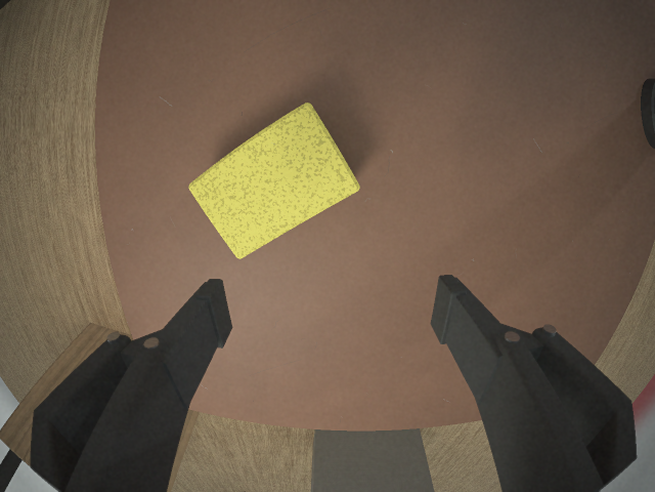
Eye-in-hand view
Which is at less depth: point (261, 401) or point (287, 198)? Point (287, 198)
Which object has the greater depth, point (487, 458) or the sponge located at (274, 181)? Point (487, 458)
Pick the farther one: point (618, 369) or point (101, 324). Point (618, 369)
Is the gap between the camera and point (305, 327) smaller than 10 centimeters? Yes or no? No
how far between the sponge located at (274, 181) and point (305, 327)
No need to be exact. Roughly 14 centimeters
